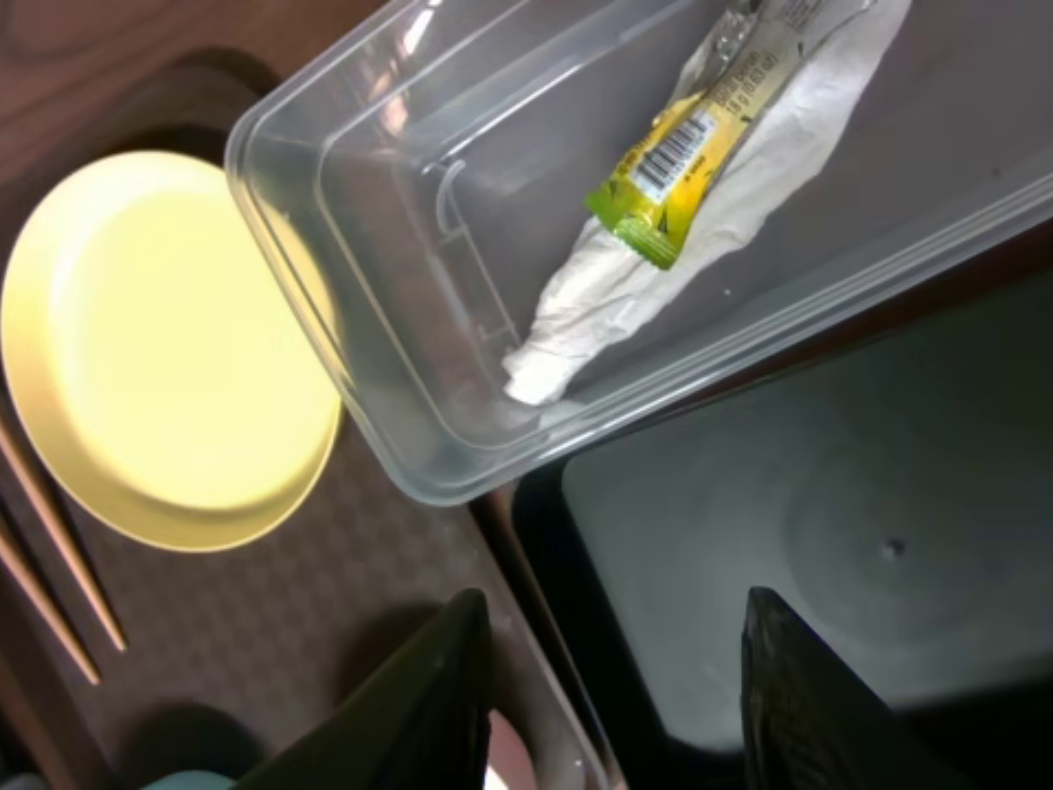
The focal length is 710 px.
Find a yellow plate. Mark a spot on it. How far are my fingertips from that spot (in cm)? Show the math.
Where the fingertips would meet: at (606, 653), depth ≈ 9.5 cm
Yellow plate: at (178, 404), depth ≈ 34.9 cm
Ahead = object depth − fingertip depth = 34.9 − 9.5 = 25.4 cm
Right of the fingertips ≈ -21.1 cm
Down from the fingertips ≈ -2.8 cm
Total distance = √(ahead² + right² + down²) = √(25.4² + (-21.1)² + (-2.8)²) = 33.1 cm
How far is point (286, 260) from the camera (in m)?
0.218
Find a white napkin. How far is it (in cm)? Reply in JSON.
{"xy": [606, 295], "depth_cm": 27.8}
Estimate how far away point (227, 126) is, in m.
0.323
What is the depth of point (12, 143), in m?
0.352
